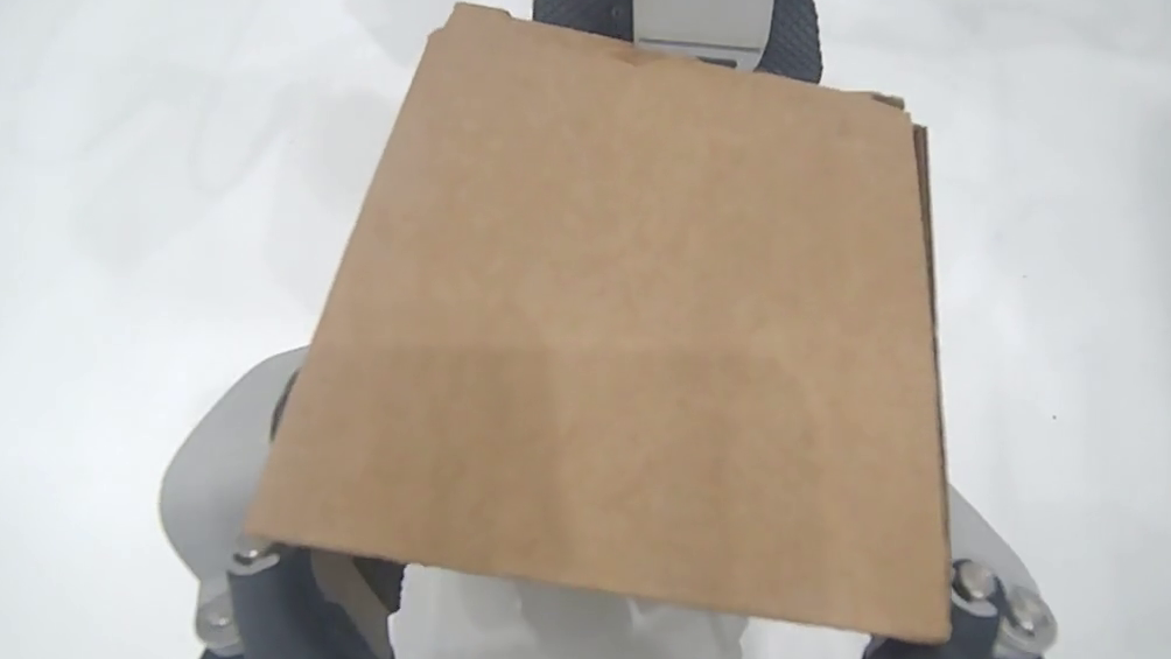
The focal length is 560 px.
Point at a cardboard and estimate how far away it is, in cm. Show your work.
Location: (624, 334)
Opposite edges: (339, 268), (935, 367)
Span in the image = √((935 - 339)² + (367 - 268)²) = 604 px
True span ≈ 8.7 cm
Depth = focal length × true span / span in the image = 560 × 8.7 / 604 = 8.1 cm
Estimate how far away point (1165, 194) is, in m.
0.194
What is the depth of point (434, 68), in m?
0.086
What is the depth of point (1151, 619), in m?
0.149
